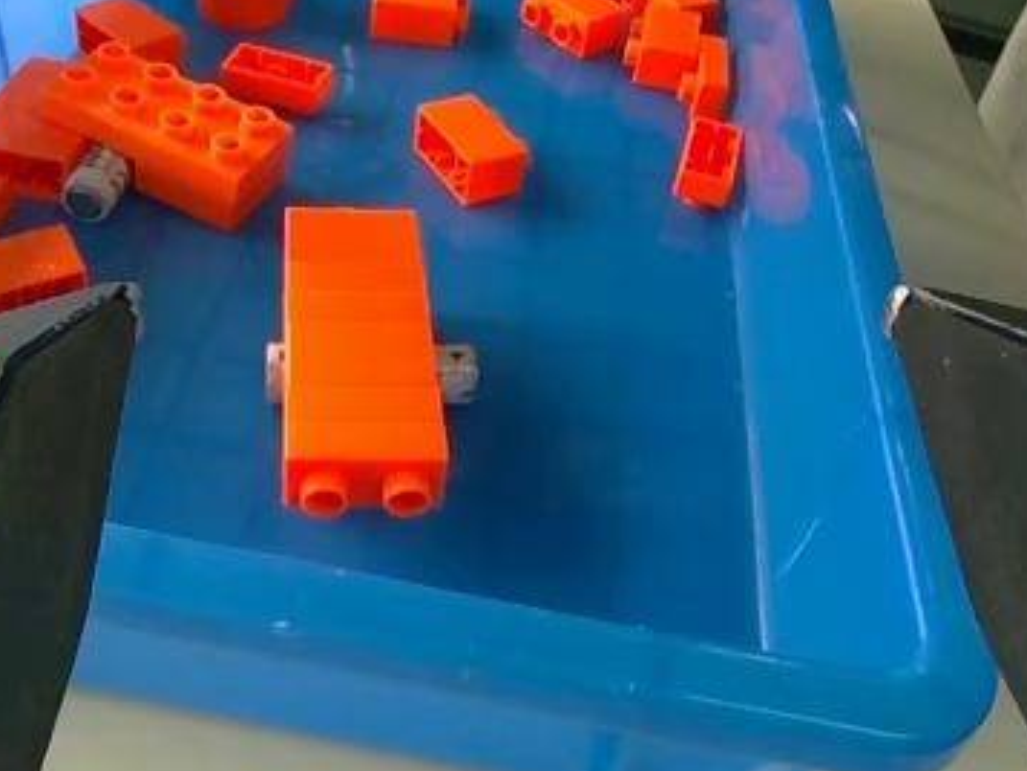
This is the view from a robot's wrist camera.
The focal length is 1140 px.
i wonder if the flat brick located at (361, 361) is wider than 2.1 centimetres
Yes.

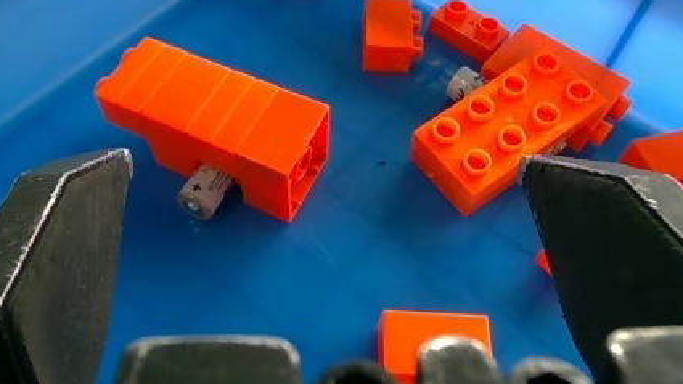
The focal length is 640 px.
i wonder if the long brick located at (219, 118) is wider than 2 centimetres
Yes.

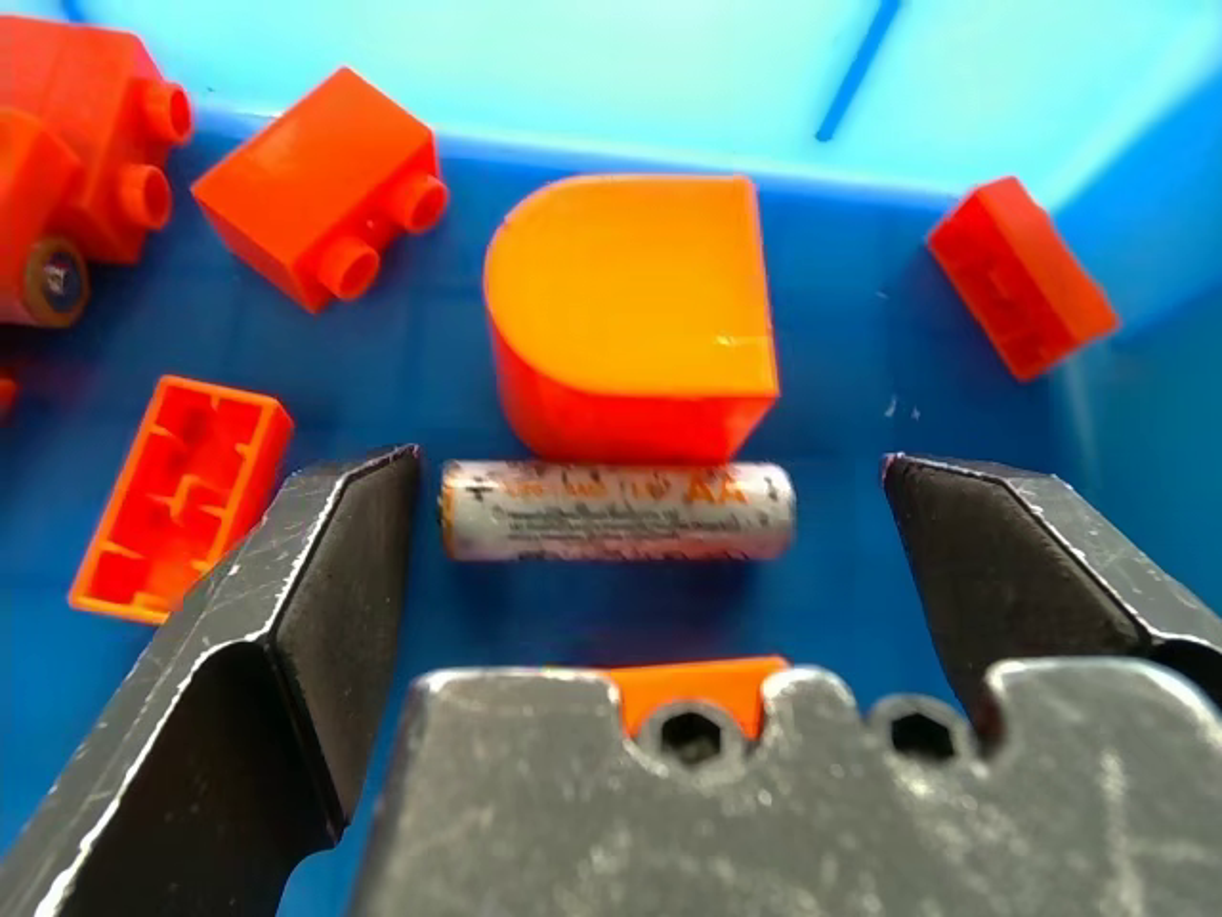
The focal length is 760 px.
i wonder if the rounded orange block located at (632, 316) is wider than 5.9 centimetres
No.

